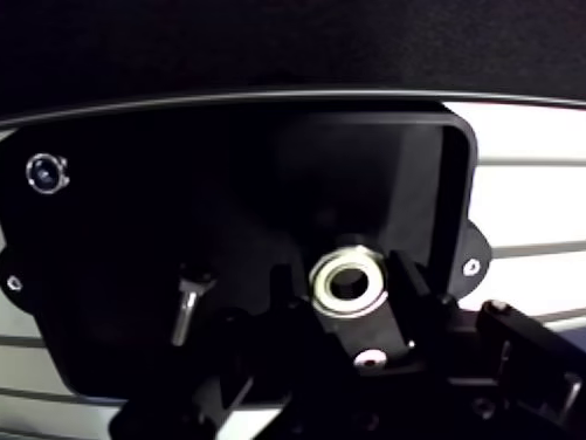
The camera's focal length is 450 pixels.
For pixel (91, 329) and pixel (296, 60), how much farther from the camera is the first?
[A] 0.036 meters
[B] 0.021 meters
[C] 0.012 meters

A

